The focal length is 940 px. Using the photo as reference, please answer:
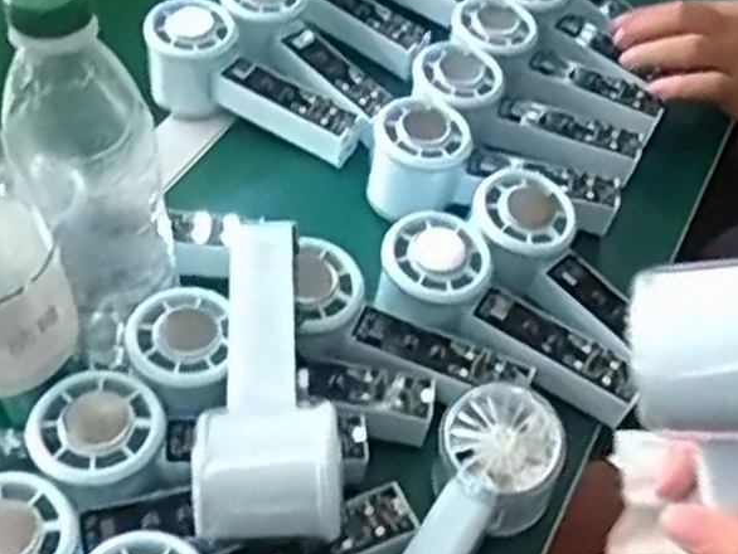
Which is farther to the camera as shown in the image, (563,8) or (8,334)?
(563,8)

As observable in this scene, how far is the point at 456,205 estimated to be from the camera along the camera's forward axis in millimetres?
577

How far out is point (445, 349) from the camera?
0.48 m

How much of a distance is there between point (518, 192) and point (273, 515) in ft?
0.75

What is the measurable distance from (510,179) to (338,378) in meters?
0.15

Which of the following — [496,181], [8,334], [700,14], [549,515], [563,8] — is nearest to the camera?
[8,334]

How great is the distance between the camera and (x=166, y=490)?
426mm

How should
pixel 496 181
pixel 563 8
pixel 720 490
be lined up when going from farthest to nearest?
1. pixel 563 8
2. pixel 496 181
3. pixel 720 490

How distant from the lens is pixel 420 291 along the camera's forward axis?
0.48 m

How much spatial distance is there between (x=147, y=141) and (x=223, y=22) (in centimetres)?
22.0

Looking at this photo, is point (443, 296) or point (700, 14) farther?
point (700, 14)

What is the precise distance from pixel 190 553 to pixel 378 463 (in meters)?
0.12

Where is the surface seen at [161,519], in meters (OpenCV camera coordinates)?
(-0.091, 0.107, 0.417)

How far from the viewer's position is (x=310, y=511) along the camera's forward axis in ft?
1.26

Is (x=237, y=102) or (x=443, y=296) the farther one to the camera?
(x=237, y=102)

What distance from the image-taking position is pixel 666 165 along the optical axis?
62.3 centimetres

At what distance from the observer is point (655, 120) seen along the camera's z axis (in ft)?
2.02

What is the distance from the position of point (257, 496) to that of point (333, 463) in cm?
3.4

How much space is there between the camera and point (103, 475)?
0.41 metres

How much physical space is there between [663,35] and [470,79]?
13.9cm

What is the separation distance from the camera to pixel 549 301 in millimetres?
508

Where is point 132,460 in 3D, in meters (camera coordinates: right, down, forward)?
(-0.103, 0.080, 0.413)

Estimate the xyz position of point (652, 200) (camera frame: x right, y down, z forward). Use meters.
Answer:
(0.190, -0.051, 0.627)
